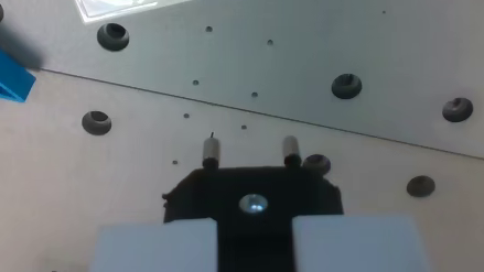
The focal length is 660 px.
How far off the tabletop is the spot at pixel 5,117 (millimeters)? Approx. 0 millimeters
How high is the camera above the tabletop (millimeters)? Approx. 342 millimeters
